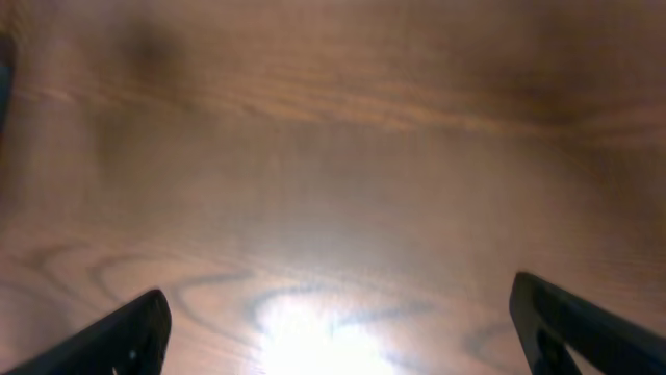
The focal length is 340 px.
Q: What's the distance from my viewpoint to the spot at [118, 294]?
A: 41.0 centimetres
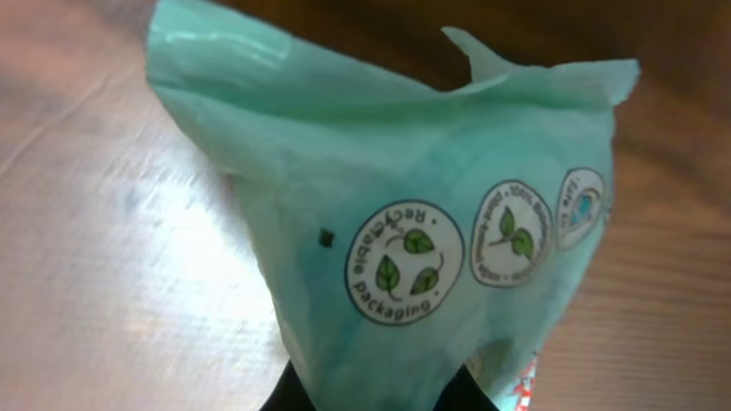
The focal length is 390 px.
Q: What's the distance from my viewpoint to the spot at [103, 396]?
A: 10.7 centimetres
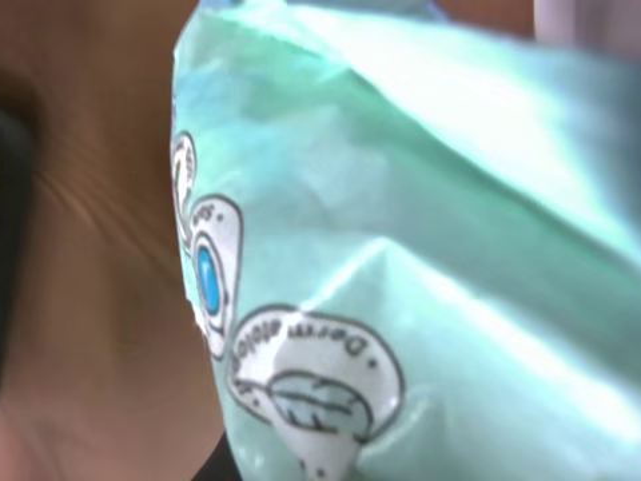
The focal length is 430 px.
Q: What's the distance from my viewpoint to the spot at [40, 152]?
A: 39.2 centimetres
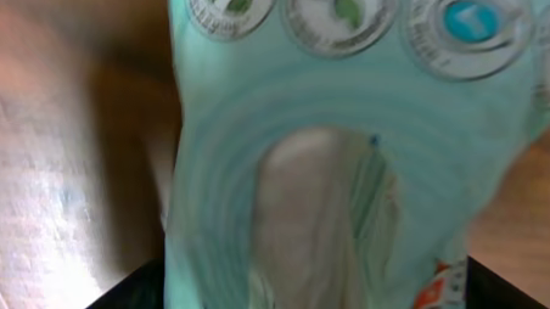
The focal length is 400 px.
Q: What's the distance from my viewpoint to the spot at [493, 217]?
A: 11.1 centimetres
